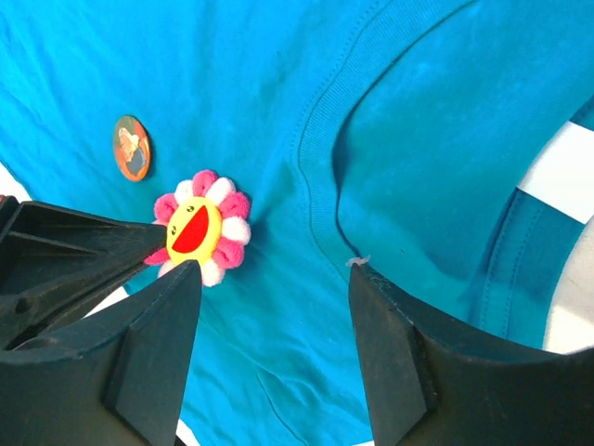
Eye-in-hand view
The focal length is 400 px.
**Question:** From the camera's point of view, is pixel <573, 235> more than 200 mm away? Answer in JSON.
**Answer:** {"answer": false}

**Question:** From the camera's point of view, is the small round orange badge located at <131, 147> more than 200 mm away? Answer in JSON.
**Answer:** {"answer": true}

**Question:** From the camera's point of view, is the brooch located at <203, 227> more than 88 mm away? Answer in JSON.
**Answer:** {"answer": true}

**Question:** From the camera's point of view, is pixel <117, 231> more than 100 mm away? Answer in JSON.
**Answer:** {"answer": true}

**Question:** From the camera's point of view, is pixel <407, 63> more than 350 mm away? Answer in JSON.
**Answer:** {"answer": false}

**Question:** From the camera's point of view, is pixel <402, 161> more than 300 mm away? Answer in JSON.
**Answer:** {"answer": false}

